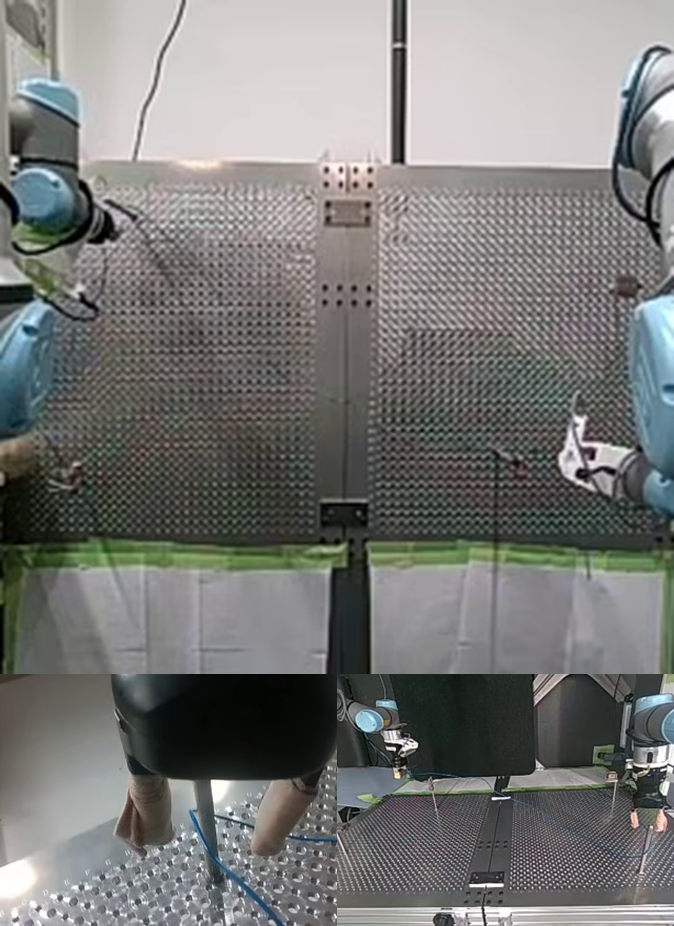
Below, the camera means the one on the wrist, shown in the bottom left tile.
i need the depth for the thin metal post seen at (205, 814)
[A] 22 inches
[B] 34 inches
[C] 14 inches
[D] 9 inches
[D] 9 inches

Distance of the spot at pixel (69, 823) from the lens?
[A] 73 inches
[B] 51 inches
[B] 51 inches

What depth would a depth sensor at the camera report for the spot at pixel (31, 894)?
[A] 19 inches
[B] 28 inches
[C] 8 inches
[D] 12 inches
[D] 12 inches

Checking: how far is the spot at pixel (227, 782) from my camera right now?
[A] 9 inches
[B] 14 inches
[B] 14 inches

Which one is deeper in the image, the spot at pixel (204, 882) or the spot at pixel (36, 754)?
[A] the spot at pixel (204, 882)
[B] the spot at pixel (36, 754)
[B] the spot at pixel (36, 754)

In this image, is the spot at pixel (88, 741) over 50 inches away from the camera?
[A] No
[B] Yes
[B] Yes

